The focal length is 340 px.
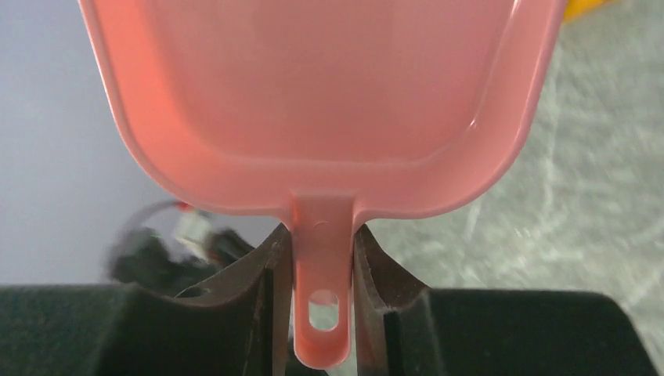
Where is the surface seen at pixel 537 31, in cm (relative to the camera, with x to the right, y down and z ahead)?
(6.2, -4.8, 10.5)

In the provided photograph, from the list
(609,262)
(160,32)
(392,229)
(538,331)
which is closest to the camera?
(538,331)

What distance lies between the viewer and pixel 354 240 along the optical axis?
12.2 centimetres

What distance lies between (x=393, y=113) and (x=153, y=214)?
0.759m

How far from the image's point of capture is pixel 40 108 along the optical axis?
62.8 centimetres

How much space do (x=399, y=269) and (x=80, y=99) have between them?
797 millimetres

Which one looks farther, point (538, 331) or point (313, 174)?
point (313, 174)

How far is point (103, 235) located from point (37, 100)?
283 millimetres

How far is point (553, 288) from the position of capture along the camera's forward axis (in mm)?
376

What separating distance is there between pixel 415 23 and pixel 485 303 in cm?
11.5

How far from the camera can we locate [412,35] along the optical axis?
124 mm

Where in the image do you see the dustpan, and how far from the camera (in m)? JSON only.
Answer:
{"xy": [329, 102], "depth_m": 0.137}

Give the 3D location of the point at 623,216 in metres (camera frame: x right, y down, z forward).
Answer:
(0.289, 0.031, 0.341)

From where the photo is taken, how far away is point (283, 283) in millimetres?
104

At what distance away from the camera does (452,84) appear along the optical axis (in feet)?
0.431

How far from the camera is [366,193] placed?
133 mm

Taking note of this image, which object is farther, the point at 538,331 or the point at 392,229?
the point at 392,229

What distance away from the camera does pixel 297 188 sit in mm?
135
